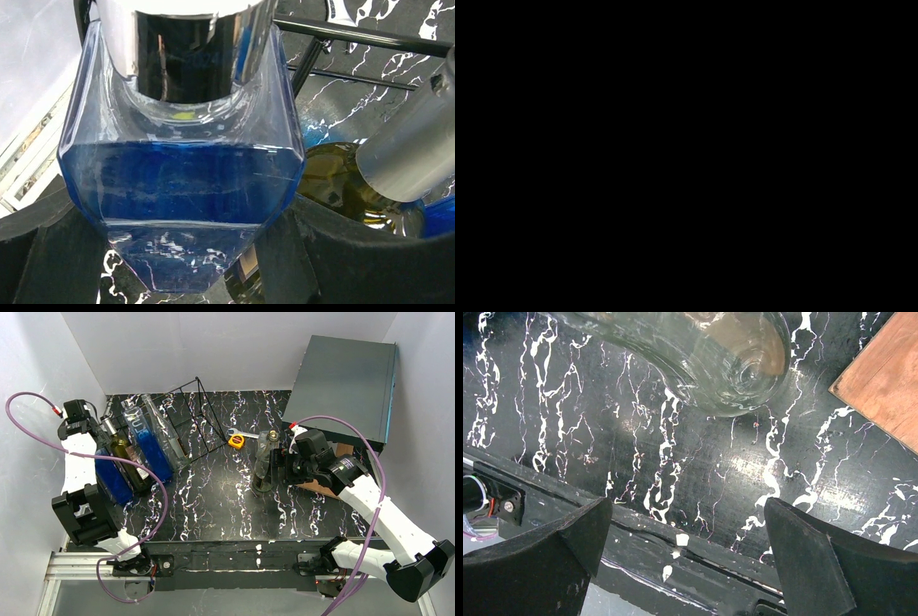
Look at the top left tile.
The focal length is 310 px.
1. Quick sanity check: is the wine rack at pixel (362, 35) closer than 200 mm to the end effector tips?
Yes
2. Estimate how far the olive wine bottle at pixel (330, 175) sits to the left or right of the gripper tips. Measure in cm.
Right: 7.1 cm
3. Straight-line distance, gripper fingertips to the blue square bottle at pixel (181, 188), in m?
0.074 m
